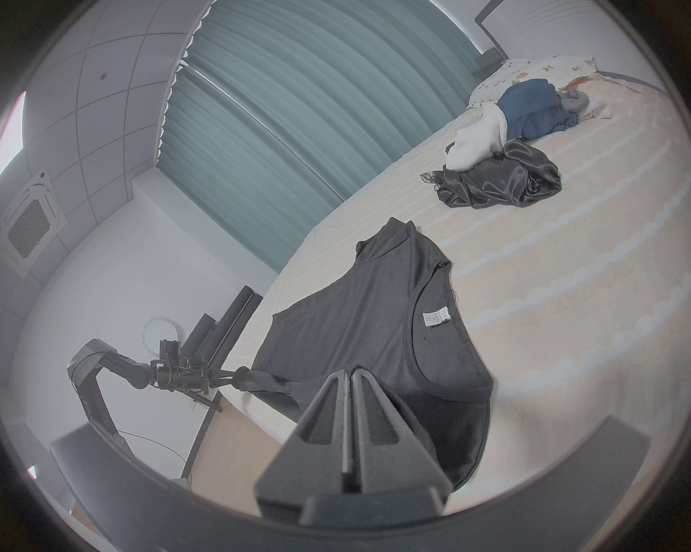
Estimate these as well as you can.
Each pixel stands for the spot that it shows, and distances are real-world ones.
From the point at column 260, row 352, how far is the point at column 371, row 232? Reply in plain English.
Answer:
The distance is about 0.53 meters.
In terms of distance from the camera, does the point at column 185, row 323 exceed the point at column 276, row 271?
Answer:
no
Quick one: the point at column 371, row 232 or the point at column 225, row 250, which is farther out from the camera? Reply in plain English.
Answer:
The point at column 225, row 250, by depth.
